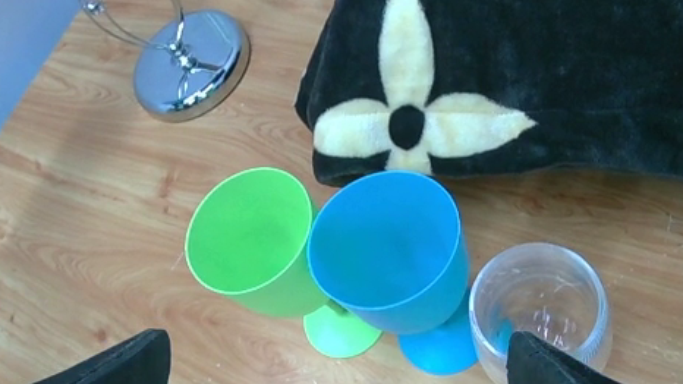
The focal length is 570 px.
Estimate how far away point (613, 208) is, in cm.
44.0
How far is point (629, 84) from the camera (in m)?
0.300
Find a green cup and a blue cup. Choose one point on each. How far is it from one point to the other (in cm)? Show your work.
Green cup: pixel (252, 224), depth ≈ 38.1 cm
Blue cup: pixel (386, 252), depth ≈ 36.8 cm
Gap in the image plane ≈ 9.0 cm
Depth gap = 38.1 - 36.8 = 1.3 cm
Straight-line distance = √(gap in the image plane² + depth gap²) = √(9.0² + 1.3²) = 9.1 cm
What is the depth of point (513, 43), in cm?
32.2
